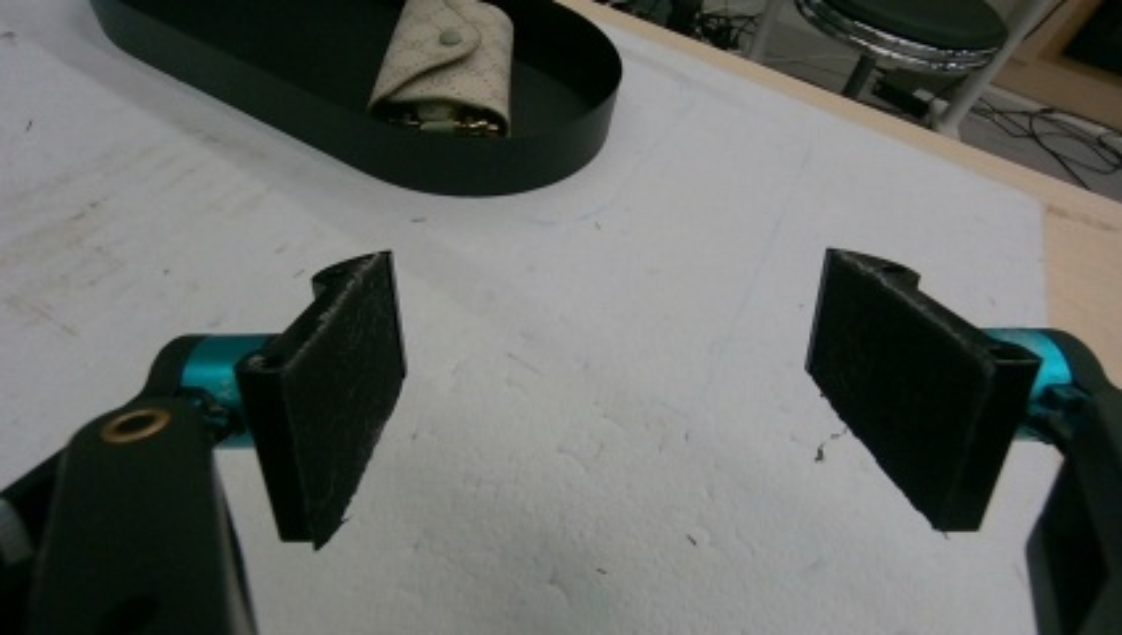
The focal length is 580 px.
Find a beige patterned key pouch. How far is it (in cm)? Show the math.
Pixel: (443, 88)
Edges: (386, 65), (510, 69)
Apparent size = sqrt((510 - 386)**2 + (69 - 65)**2) = 124 px
True size ~ 5.8 cm
Distance = focal length * true size / apparent size = 580 * 5.8 / 124 = 27.1 cm
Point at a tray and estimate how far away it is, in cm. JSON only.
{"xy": [281, 56], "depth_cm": 30.3}
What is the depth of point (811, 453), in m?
0.194
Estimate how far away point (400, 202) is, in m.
0.244
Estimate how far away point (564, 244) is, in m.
0.243
